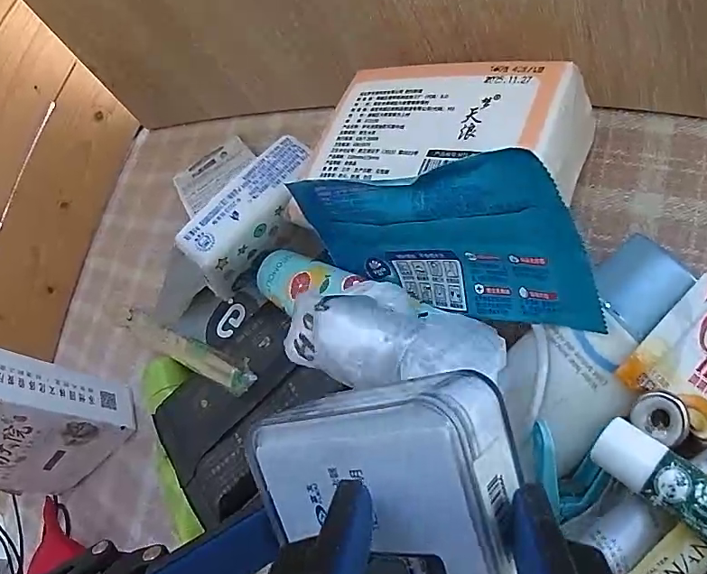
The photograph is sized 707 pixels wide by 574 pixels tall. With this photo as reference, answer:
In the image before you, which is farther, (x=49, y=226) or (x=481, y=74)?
(x=49, y=226)

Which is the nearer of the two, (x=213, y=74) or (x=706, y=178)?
(x=706, y=178)

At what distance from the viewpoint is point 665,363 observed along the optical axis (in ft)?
0.475

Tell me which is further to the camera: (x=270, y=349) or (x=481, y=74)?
(x=270, y=349)

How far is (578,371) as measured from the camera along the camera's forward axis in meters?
0.163

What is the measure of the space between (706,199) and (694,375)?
81 millimetres

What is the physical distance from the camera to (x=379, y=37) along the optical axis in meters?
0.253

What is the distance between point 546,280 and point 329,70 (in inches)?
7.51

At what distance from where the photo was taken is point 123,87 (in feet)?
1.392

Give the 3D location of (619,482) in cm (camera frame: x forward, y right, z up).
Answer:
(13.7, 7.5, -5.5)

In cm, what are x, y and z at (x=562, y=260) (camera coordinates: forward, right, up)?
(15.5, 6.1, 0.9)

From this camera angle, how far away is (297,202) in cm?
22.9

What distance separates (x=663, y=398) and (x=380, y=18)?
20.5 cm

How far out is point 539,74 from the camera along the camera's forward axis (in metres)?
0.191

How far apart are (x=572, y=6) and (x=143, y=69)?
32.0 cm

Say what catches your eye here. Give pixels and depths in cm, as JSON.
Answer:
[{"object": "orange-edged box", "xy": [460, 113], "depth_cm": 20.5}, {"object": "blue sachet", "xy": [454, 239], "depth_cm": 18.2}, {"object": "lip balm stick", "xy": [698, 502], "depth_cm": 11.5}]

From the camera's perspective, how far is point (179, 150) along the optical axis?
426 mm

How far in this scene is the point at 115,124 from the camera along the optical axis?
0.480 metres
